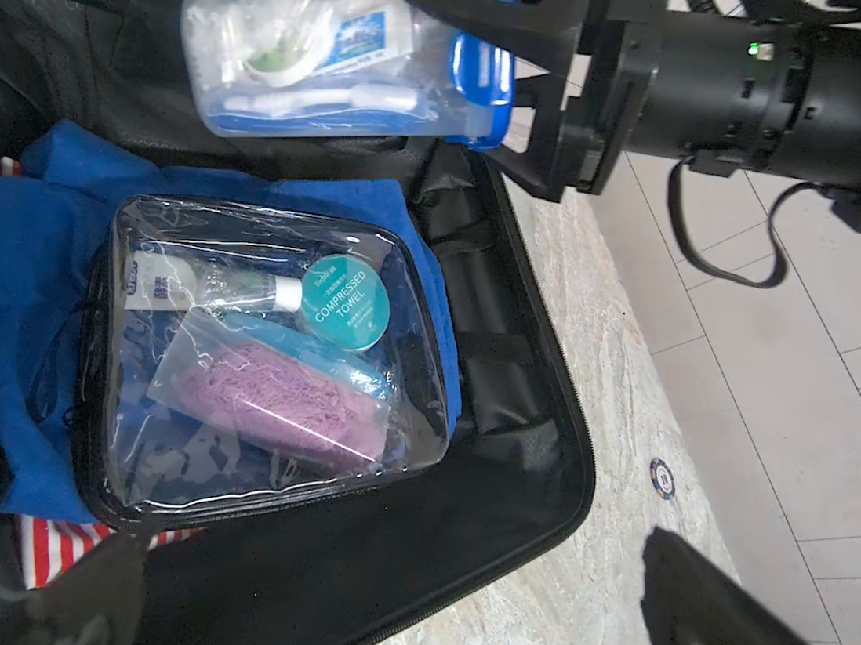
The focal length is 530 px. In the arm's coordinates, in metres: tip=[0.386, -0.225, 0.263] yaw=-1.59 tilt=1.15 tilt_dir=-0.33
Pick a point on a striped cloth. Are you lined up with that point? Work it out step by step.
Striped cloth: pixel (54, 551)
Going straight down, the gripper lands at: (107, 605)
Error right in the picture: about -0.037 m
Error up in the picture: about 0.014 m
Picture right, in the arm's axes = (cos(yaw), sin(yaw)) = (cos(-1.59), sin(-1.59)) = (-0.019, -1.000)
Picture up, in the arm's axes = (-sin(yaw), cos(yaw)) = (1.000, -0.019)
Move = error right * picture right + error up * picture up = -0.037 * (-0.019, -1.000) + 0.014 * (1.000, -0.019) = (0.015, 0.037) m
New position = tip + move = (0.386, -0.225) + (0.015, 0.037) = (0.401, -0.188) m
Length of the move = sqrt(0.015^2 + 0.037^2) = 0.040 m
Lined up (within 0.02 m)? 0.040 >= 0.02, so no
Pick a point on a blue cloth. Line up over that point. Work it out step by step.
Blue cloth: pixel (23, 261)
Going straight down, the gripper lands at: (107, 605)
Error right in the picture: about -0.082 m
Error up in the picture: about 0.115 m
Picture right, in the arm's axes = (cos(yaw), sin(yaw)) = (cos(-1.59), sin(-1.59)) = (-0.019, -1.000)
Picture up, in the arm's axes = (-sin(yaw), cos(yaw)) = (1.000, -0.019)
Move = error right * picture right + error up * picture up = -0.082 * (-0.019, -1.000) + 0.115 * (1.000, -0.019) = (0.117, 0.080) m
New position = tip + move = (0.386, -0.225) + (0.117, 0.080) = (0.503, -0.145) m
Length of the move = sqrt(0.117^2 + 0.080^2) = 0.142 m
Lined up to begin with (within 0.02 m)? 0.142 >= 0.02, so no
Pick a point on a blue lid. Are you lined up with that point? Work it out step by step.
Blue lid: pixel (475, 71)
Going straight down, the gripper lands at: (107, 605)
Error right in the picture: about 0.046 m
Error up in the picture: about 0.163 m
Picture right, in the arm's axes = (cos(yaw), sin(yaw)) = (cos(-1.59), sin(-1.59)) = (-0.019, -1.000)
Picture up, in the arm's axes = (-sin(yaw), cos(yaw)) = (1.000, -0.019)
Move = error right * picture right + error up * picture up = 0.046 * (-0.019, -1.000) + 0.163 * (1.000, -0.019) = (0.162, -0.049) m
New position = tip + move = (0.386, -0.225) + (0.162, -0.049) = (0.548, -0.274) m
Length of the move = sqrt(0.162^2 + (-0.049)^2) = 0.169 m
Lined up (within 0.02 m)? 0.169 >= 0.02, so no
